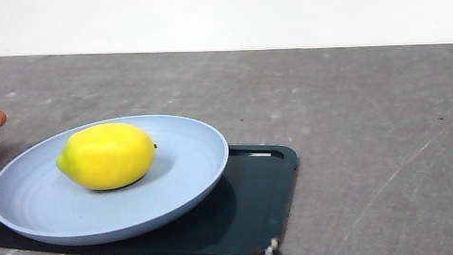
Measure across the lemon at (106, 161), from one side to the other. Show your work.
Physical size ≈ 5.6 cm
Opposite edges: (106, 123), (106, 190)
Size in pixels = 190 - 123 = 67 px
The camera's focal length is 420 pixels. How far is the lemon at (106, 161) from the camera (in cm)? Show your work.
Depth = focal length × physical size / size in pixels = 420 × 5.6 / 67 = 35.1 cm
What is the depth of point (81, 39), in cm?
77.6
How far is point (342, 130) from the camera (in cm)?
46.4
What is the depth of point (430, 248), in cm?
30.1
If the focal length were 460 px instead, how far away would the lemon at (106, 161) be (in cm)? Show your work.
Depth = focal length × physical size / size in pixels = 460 × 5.6 / 67 = 38.4 cm
